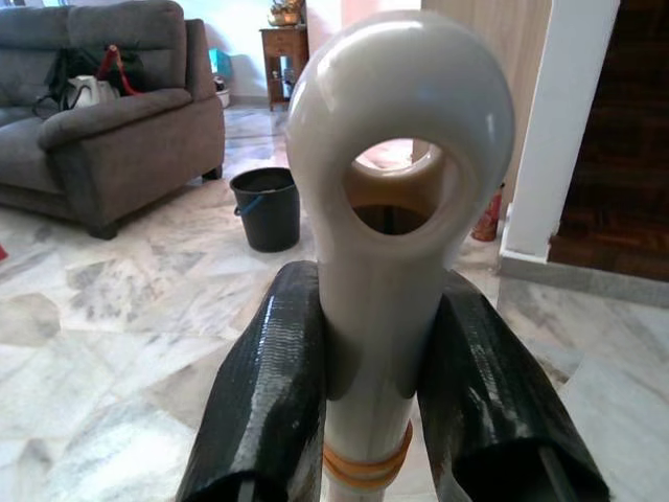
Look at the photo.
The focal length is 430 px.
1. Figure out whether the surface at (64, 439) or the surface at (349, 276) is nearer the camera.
The surface at (349, 276).
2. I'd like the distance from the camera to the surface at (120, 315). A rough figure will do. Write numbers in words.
One hundred thirty-nine centimetres.
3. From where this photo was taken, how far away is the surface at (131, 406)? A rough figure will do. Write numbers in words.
One hundred seven centimetres.
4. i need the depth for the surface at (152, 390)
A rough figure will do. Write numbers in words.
One hundred eleven centimetres.
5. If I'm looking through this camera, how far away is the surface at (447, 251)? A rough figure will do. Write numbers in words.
Six centimetres.
